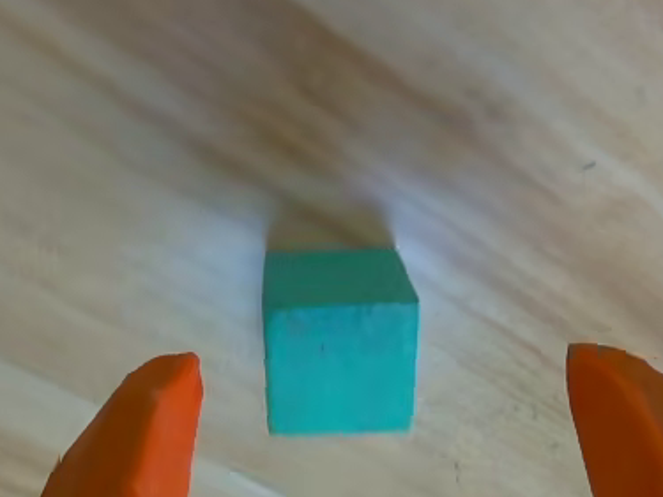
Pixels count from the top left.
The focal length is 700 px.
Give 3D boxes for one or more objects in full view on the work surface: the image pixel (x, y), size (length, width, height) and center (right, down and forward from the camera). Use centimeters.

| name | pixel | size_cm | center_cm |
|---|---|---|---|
| green cube | [340, 326] | [4.0, 3.9, 4.1] | [0.1, 2.4, 20.1] |

